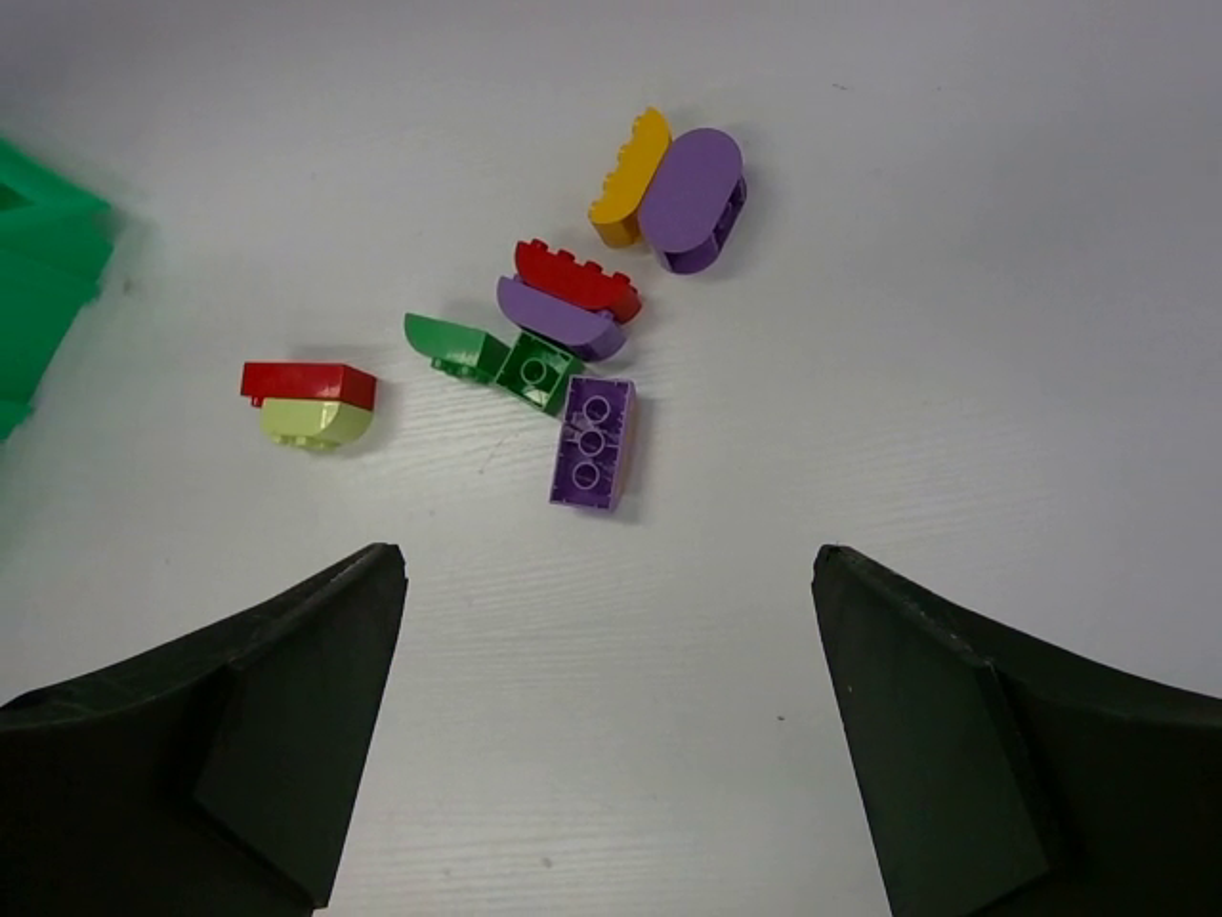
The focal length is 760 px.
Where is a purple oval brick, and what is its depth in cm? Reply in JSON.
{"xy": [697, 190], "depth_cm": 35.4}
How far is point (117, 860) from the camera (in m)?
0.066
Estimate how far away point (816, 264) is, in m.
0.366
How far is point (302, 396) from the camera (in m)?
0.393
